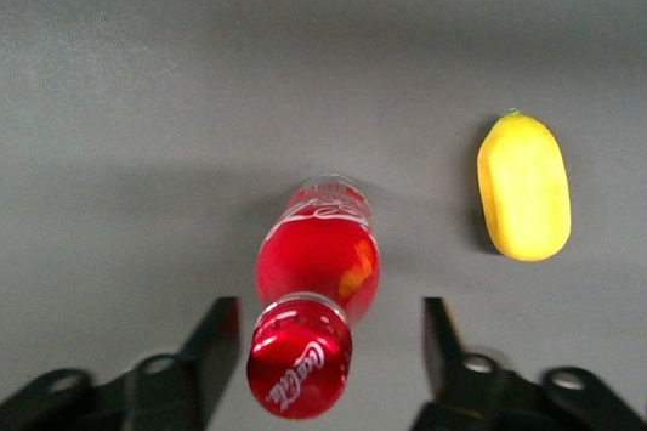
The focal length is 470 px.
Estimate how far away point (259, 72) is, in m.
0.293
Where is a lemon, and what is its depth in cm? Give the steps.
Position in the image: (523, 187)
Opposite edges: (508, 114), (539, 259)
Span in the image = sqrt((539 - 508)^2 + (259 - 114)^2) = 148 px
True span ≈ 8.5 cm
Distance = focal length * true span / span in the image = 470 * 8.5 / 148 = 27.0 cm
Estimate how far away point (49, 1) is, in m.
0.287
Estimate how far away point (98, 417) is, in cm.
9.5
